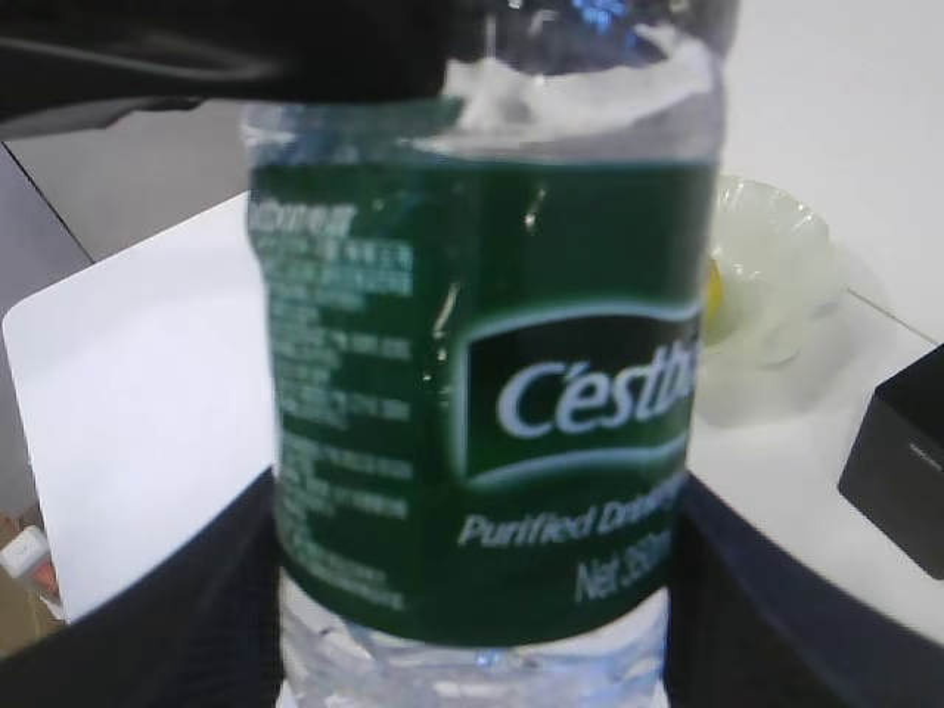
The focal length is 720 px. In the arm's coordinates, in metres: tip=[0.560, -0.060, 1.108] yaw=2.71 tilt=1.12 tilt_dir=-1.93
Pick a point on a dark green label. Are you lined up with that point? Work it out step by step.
Dark green label: at (488, 412)
Where the gripper would land if lowered vertically: (467, 477)
Error right in the picture: about 0.008 m
Error up in the picture: about -0.018 m (measured parallel to the ground, though from here the point appears above the landing spot)
Picture right, in the arm's axes = (cos(yaw), sin(yaw)) = (cos(2.71), sin(2.71)) = (-0.908, 0.418)
Picture up, in the arm's axes = (-sin(yaw), cos(yaw)) = (-0.418, -0.908)
Move = error right * picture right + error up * picture up = 0.008 * (-0.908, 0.418) + (-0.018) * (-0.418, -0.908) = (0.000, 0.020) m
Goal = tip + move = (0.560, -0.060) + (0.000, 0.020) = (0.560, -0.040) m
Length of the move = sqrt(0.000^2 + 0.020^2) = 0.02000 m
Lined up (within 0.02 m)? 0.02000 >= 0.02, so no
